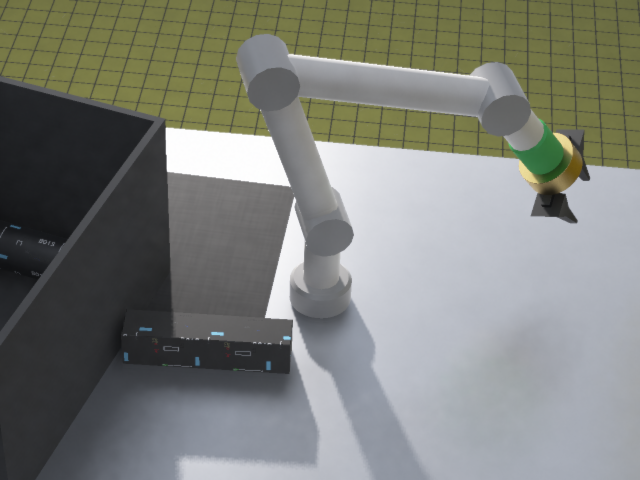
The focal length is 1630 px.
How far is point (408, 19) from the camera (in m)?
3.854
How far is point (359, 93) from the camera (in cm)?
163.1
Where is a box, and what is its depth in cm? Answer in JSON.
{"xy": [207, 341], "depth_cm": 173.3}
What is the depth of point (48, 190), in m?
1.849
